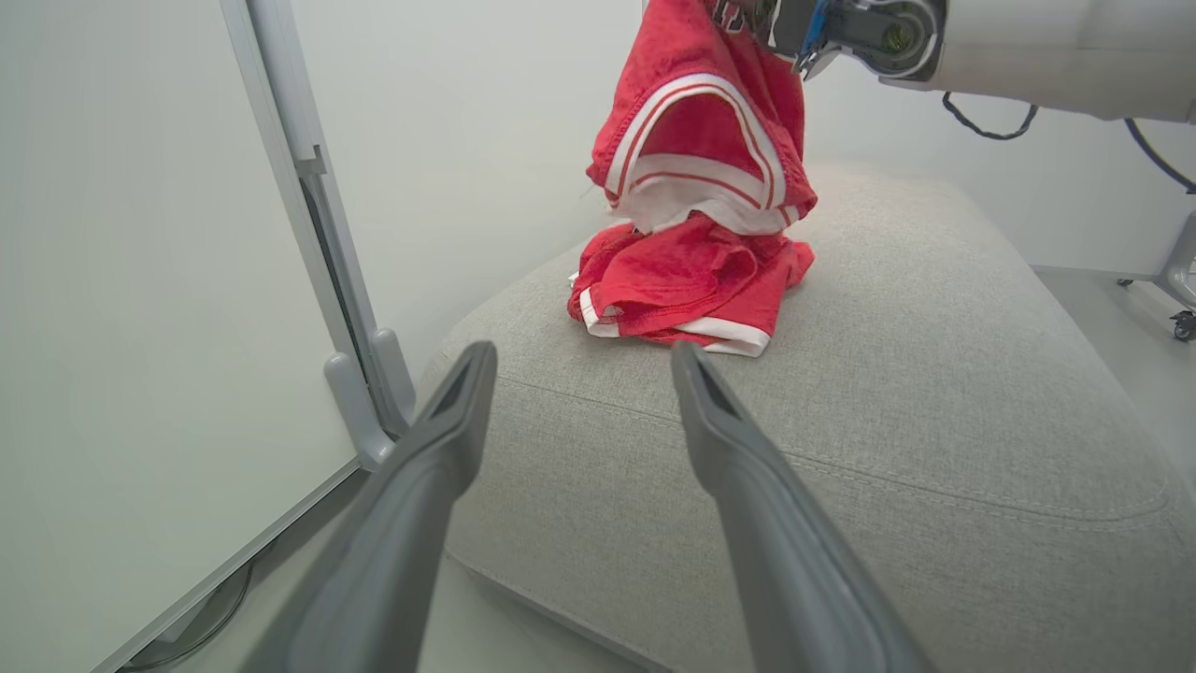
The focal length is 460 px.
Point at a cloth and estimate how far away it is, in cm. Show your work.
Position in the image: (691, 281)
Endpoints: (580, 265), (782, 293)
Apparent size = sqrt((782 - 580)**2 + (293 - 265)**2) = 204 px
Physical size ~ 16.0 cm
Distance from the camera = focal length * physical size / apparent size = 460 * 16.0 / 204 = 36.1 cm
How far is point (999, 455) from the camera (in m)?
0.238
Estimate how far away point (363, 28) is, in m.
0.571
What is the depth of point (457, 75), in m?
0.720
